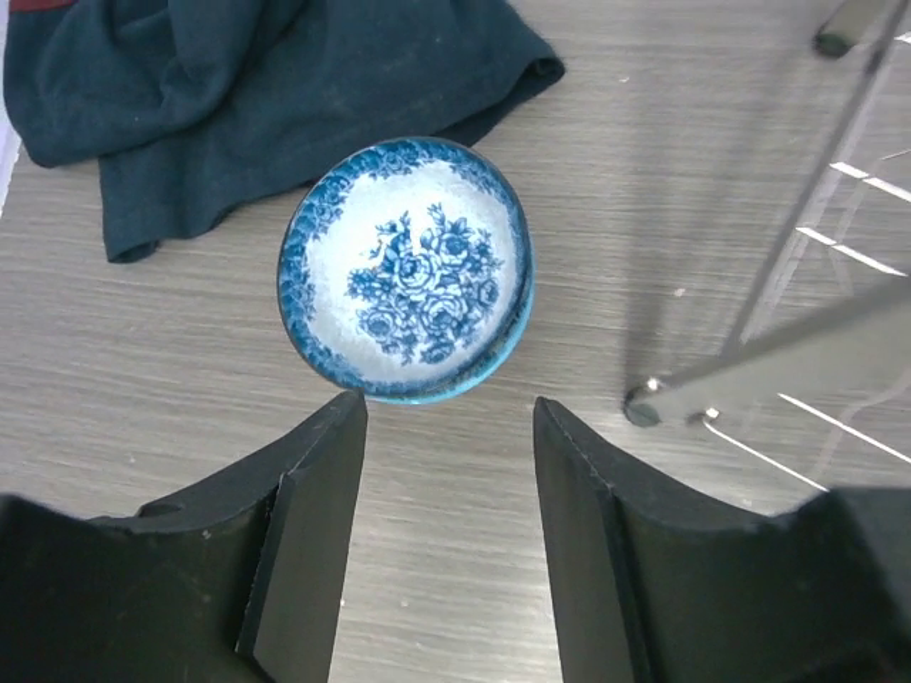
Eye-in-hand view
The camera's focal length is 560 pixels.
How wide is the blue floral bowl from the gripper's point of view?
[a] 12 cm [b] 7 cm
[a] 12 cm
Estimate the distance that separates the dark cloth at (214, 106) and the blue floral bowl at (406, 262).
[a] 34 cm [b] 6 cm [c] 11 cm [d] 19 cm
[d] 19 cm
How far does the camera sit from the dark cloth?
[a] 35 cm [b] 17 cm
[a] 35 cm
